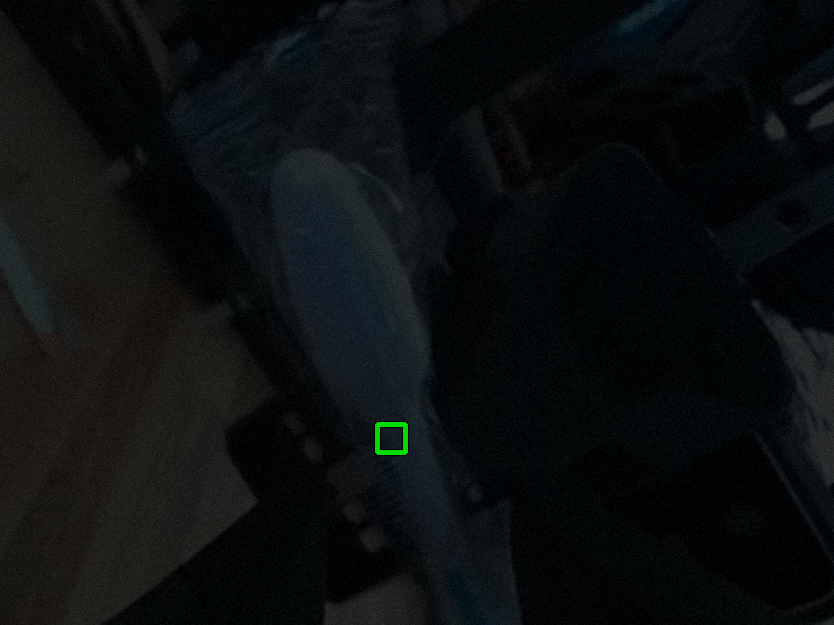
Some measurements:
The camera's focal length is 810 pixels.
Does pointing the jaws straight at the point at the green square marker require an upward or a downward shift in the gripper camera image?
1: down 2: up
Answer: 2
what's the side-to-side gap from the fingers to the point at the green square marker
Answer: Left: 0.2 in
